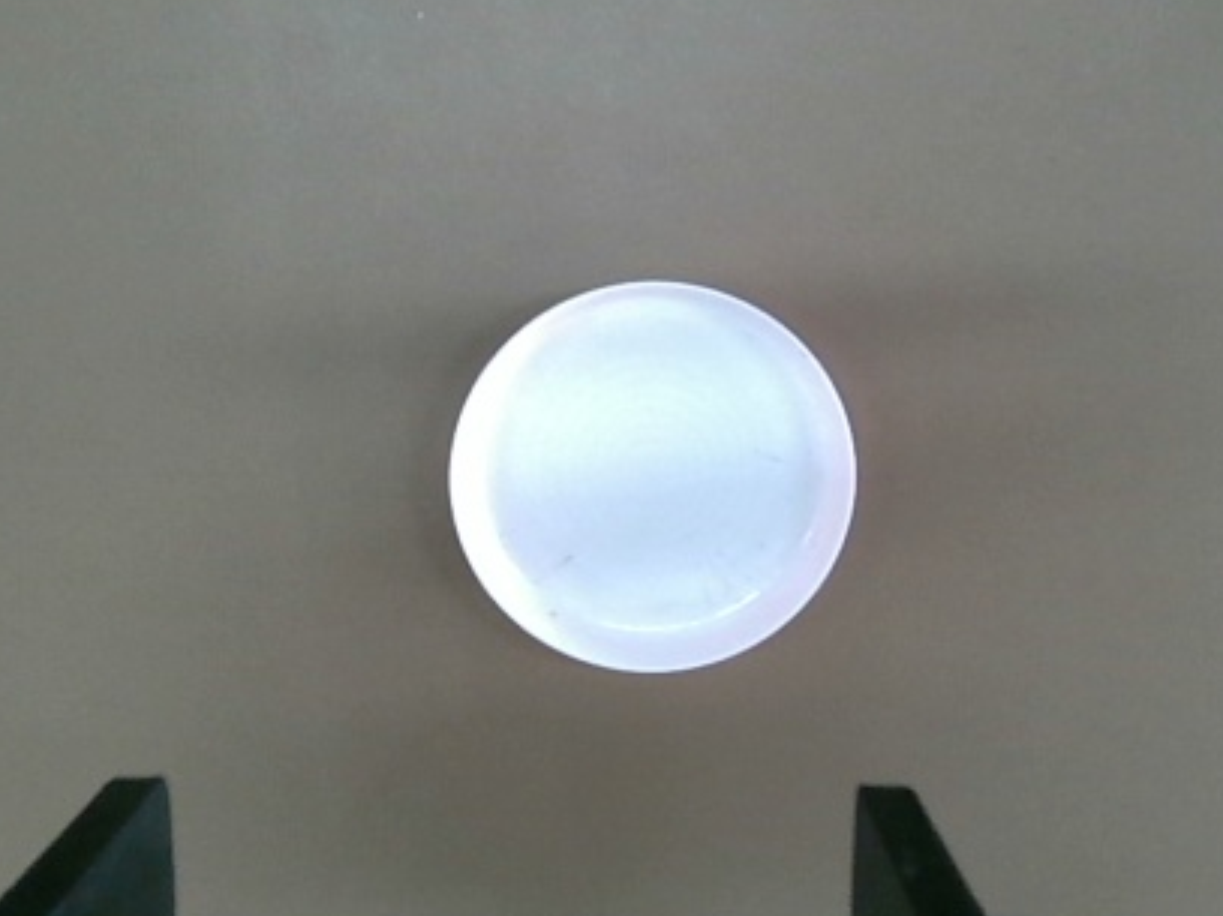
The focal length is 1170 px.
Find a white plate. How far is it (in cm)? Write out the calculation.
Location: (656, 476)
Opposite edges: (452, 477), (854, 477)
Size in pixels = 854 - 452 = 402 px
Real size: about 18.5 cm
Distance from the camera = focal length * real size / size in pixels = 1170 * 18.5 / 402 = 53.8 cm
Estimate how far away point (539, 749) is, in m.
0.58
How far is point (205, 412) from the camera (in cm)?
54.5
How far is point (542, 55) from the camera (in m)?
0.51
